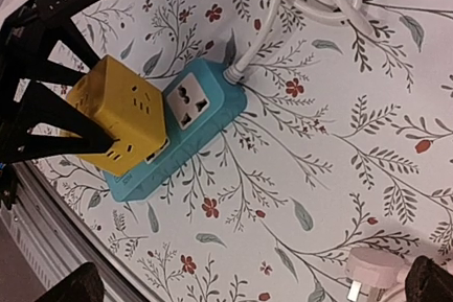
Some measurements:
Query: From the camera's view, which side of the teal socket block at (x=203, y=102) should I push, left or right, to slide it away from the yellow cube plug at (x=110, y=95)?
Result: Left.
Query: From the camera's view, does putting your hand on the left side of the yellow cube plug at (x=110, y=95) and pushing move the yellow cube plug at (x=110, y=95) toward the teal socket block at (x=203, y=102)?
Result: Yes.
